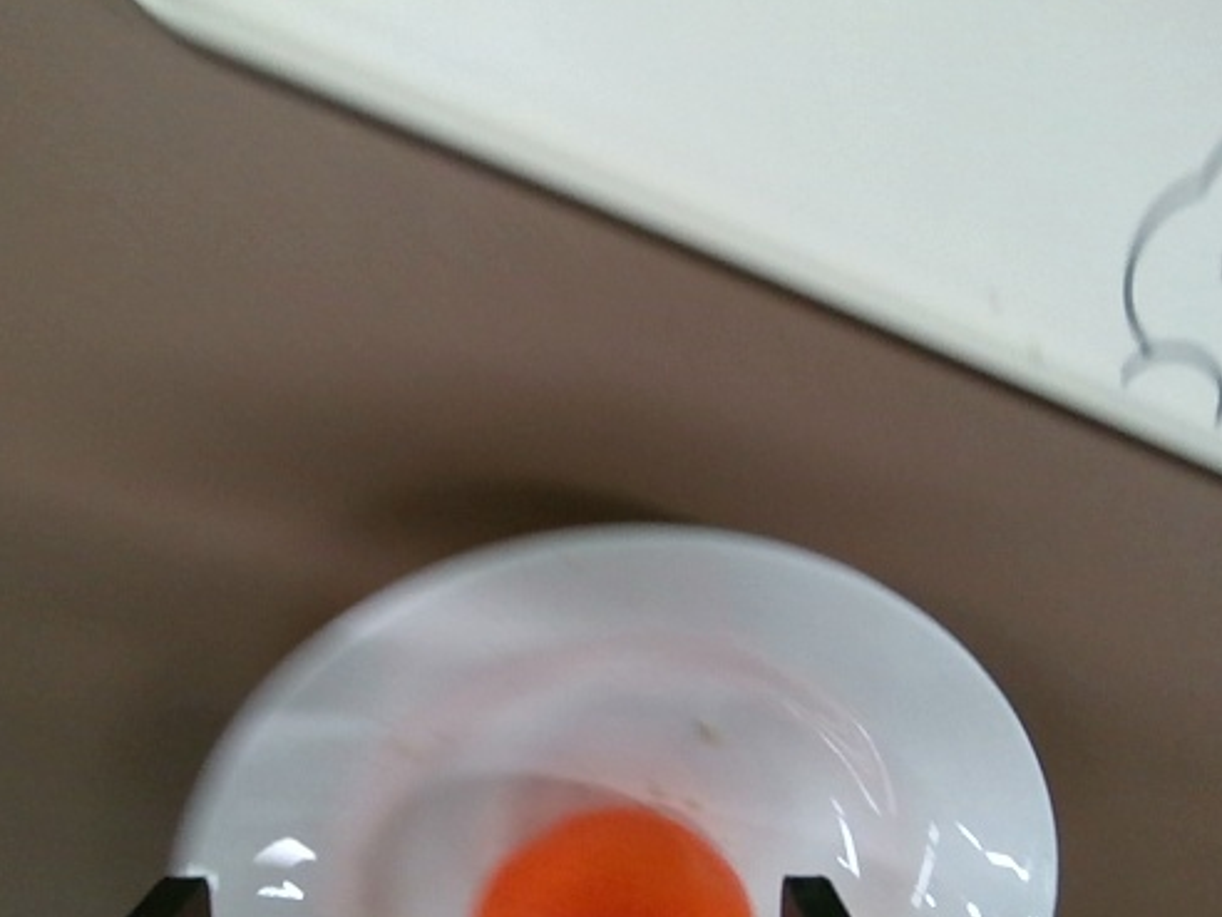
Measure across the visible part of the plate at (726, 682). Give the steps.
Physical size ≈ 21.9 cm
Edges: (185, 821), (1051, 821)
Apparent size = 1051 − 185 = 866 px
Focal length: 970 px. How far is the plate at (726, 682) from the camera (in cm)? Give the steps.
Depth = focal length × physical size / apparent size = 970 × 21.9 / 866 = 24.5 cm
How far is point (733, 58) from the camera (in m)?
0.210
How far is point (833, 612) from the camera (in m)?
0.229
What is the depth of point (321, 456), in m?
0.234
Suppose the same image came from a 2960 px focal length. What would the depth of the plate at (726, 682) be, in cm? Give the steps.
Depth = focal length × physical size / apparent size = 2960 × 21.9 / 866 = 74.9 cm
